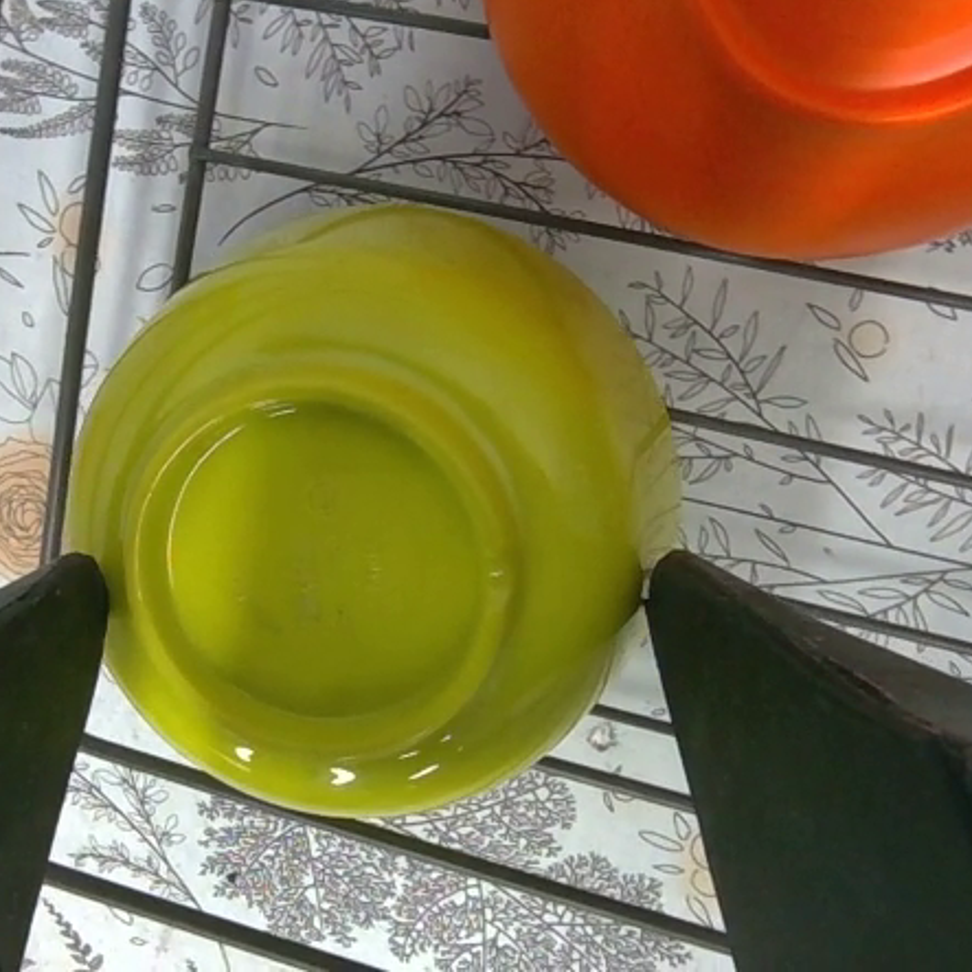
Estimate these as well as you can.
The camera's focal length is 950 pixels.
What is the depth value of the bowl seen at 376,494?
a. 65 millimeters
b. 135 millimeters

b

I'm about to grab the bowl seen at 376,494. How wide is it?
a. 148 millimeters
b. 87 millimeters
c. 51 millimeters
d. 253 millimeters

b

